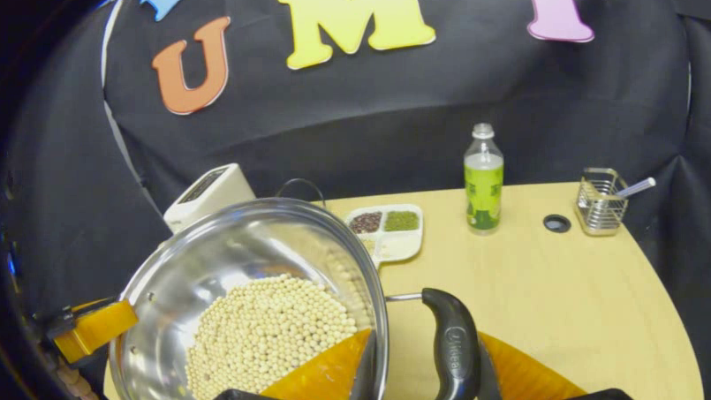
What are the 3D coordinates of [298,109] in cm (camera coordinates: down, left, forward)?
(-26.3, 15.8, 70.0)

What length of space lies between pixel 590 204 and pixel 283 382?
52.0 centimetres

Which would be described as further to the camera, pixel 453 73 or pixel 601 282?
pixel 453 73

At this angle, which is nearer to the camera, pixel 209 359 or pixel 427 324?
pixel 209 359

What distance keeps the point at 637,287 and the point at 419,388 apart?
375 mm

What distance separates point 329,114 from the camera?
69.1cm

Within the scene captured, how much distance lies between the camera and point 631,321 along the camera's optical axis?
215mm

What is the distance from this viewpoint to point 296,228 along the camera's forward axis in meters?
0.23

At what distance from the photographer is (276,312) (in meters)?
0.23

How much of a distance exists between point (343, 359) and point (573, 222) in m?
0.52

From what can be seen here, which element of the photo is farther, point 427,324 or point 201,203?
point 201,203

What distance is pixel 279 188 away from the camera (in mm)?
836

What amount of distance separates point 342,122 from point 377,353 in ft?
2.14

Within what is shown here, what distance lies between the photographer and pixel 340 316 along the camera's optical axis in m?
0.20

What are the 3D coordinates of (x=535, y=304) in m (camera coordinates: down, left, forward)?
(0.164, -0.246, 0.314)

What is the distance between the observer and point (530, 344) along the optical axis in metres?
0.27

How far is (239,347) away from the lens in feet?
0.68
